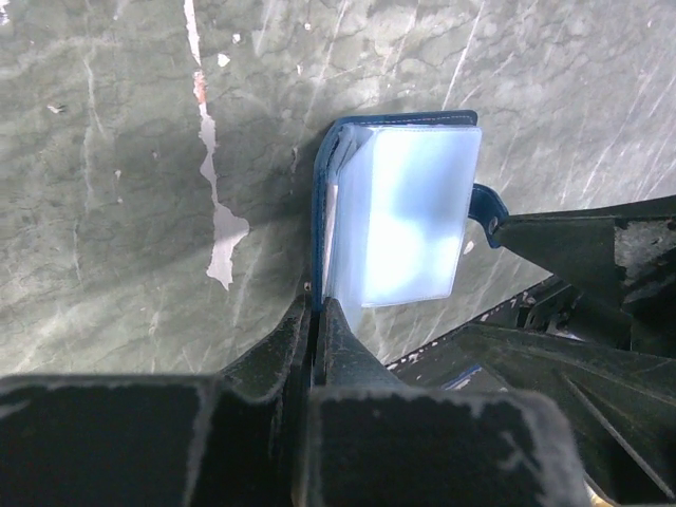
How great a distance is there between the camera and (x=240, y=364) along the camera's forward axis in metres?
0.09

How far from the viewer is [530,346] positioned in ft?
0.45

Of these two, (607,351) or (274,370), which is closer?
(274,370)

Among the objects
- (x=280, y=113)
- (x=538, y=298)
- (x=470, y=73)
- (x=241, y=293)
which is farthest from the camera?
(x=538, y=298)

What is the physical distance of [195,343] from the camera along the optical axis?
185 millimetres

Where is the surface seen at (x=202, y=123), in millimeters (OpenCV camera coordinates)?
(-48, -47, 146)

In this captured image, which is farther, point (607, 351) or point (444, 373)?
point (444, 373)

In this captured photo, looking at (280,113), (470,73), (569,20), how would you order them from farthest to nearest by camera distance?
(569,20) → (470,73) → (280,113)

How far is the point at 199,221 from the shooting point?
161 mm

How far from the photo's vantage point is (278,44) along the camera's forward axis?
0.493ft

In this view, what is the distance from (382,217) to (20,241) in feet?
0.47

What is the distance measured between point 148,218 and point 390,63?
0.398ft

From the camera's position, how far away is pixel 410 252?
0.21 m

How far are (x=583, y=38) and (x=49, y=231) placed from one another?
1.020 ft

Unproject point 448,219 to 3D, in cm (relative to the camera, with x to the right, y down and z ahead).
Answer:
(5.7, -1.9, 21.2)

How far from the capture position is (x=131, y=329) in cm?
16.4

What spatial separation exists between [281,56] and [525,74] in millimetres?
163

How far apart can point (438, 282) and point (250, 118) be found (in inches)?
5.23

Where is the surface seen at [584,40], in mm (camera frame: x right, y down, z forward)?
(159, -138, 263)

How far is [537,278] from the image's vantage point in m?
0.38

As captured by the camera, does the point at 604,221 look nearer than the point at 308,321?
No

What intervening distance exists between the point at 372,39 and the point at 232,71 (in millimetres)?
64

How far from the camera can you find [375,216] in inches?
7.87
